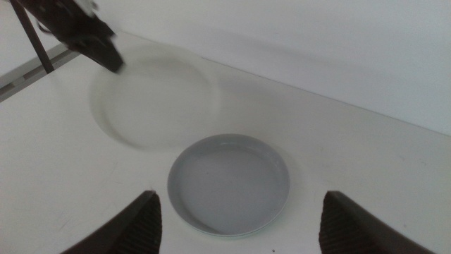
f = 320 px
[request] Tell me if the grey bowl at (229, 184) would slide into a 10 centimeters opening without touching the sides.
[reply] nope
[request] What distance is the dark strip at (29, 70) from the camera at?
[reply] 81.0 centimeters
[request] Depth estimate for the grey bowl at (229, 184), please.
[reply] 51.0 centimeters
